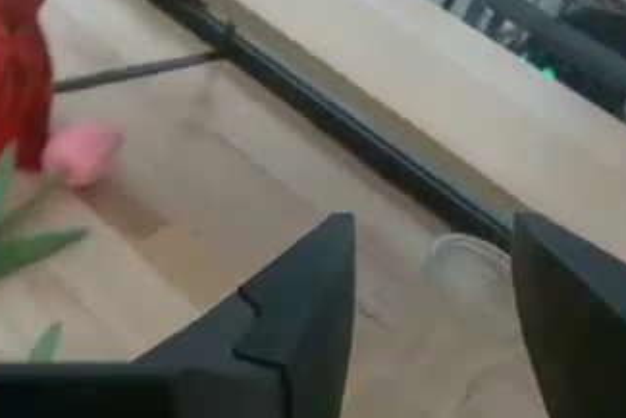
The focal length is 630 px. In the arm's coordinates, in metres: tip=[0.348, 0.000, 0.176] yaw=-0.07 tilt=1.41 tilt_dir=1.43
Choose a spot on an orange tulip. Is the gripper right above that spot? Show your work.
Orange tulip: pixel (79, 153)
Spot straight below the gripper: below the picture
Error right in the picture ≈ -0.111 m
Error up in the picture ≈ 0.208 m
Picture right, in the arm's axes = (cos(yaw), sin(yaw)) = (cos(-0.07), sin(-0.07)) = (0.998, -0.070)
Picture up, in the arm's axes = (-sin(yaw), cos(yaw)) = (0.070, 0.998)
Move = error right · picture right + error up · picture up = -0.111 · (0.998, -0.070) + 0.208 · (0.070, 0.998) = (-0.096, 0.215) m
New position = tip + move = (0.348, 0.000) + (-0.096, 0.215) = (0.252, 0.215) m
Distance to move = √((-0.096)² + 0.215²) = 0.235 m
Lined up (within 0.02 m)? 0.235 ≥ 0.02, so no
